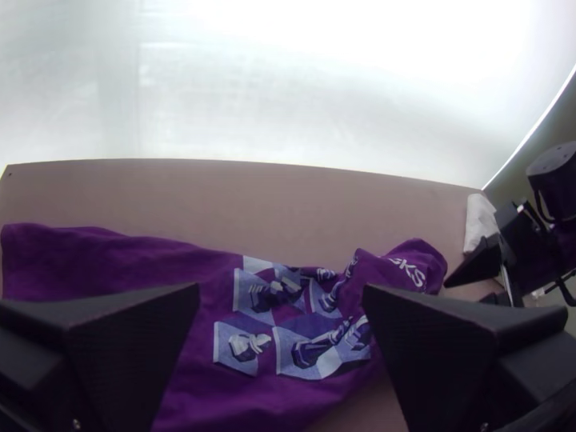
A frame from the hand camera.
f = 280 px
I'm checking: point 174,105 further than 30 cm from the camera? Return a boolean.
True
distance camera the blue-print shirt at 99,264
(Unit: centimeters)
The blue-print shirt at 99,264 is at a depth of 25.4 cm.
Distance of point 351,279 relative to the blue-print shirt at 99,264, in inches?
The distance of the blue-print shirt at 99,264 from point 351,279 is about 12.1 in.
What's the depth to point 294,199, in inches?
From the lens, point 294,199 is about 17.3 in away.
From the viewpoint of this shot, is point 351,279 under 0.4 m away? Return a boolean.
True
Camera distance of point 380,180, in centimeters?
The camera sees point 380,180 at a depth of 55.1 cm.
